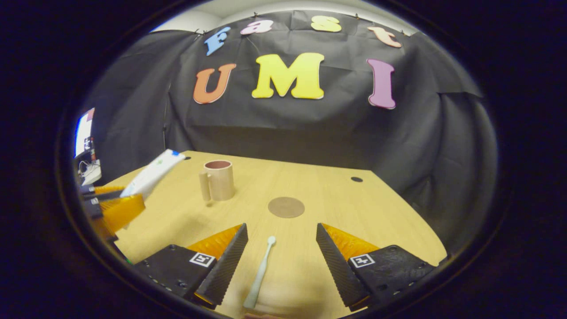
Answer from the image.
Looking at this photo, what's the depth of pixel <273, 77> (mm)? 604
Looking at this photo, what's the depth of pixel <235, 251> (mm)? 96
Looking at this photo, what's the depth of pixel <269, 142> (mm)? 704
Looking at this photo, what's the depth of pixel <305, 120> (mm)? 626
Looking at this photo, what's the depth of pixel <271, 265> (mm)? 181
Looking at this photo, what's the depth of pixel <353, 251> (mm)? 82
